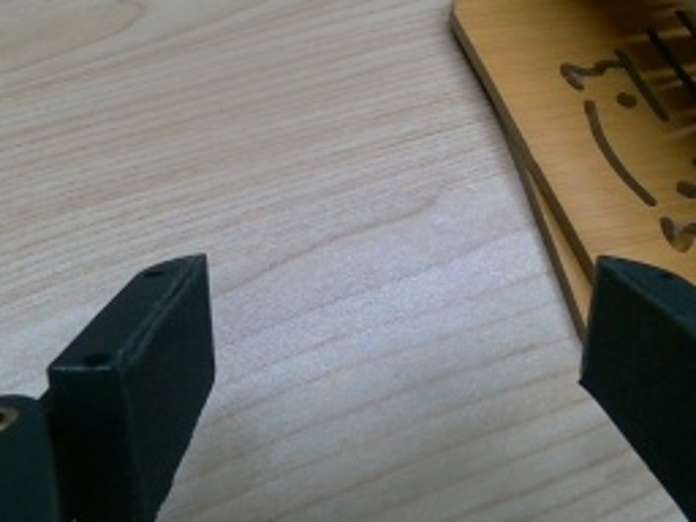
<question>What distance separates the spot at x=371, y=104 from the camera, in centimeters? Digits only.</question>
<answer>16.0</answer>
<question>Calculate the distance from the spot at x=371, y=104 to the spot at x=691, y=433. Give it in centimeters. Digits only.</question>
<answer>11.4</answer>
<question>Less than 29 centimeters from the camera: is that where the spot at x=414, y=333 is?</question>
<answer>Yes.</answer>
